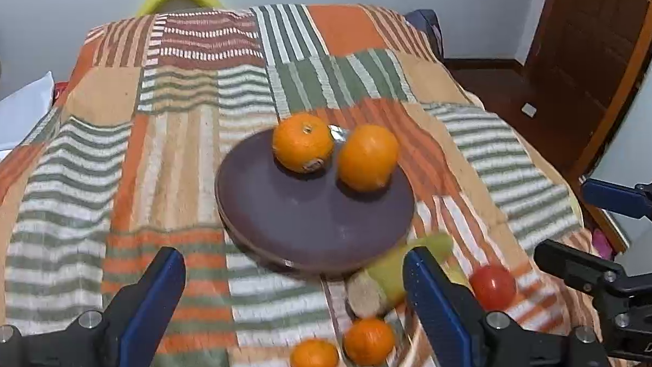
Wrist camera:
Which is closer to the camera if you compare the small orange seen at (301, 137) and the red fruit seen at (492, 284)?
red fruit
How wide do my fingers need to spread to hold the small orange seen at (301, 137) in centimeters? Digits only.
6
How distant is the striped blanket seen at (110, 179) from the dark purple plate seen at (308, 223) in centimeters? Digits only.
21
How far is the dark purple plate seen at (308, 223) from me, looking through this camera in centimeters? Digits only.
30
